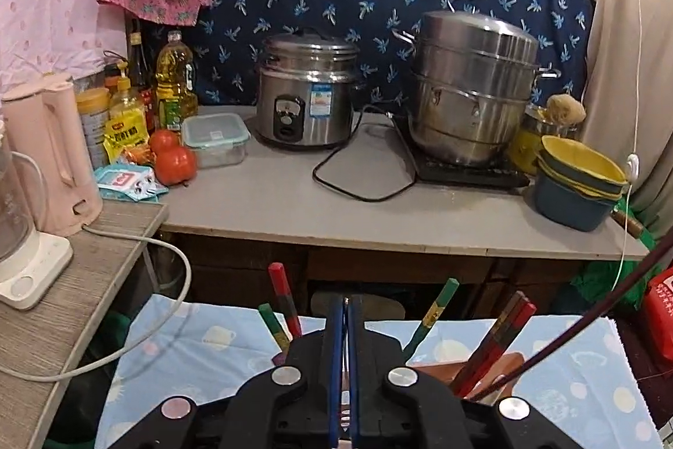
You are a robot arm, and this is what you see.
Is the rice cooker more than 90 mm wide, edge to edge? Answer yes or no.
yes
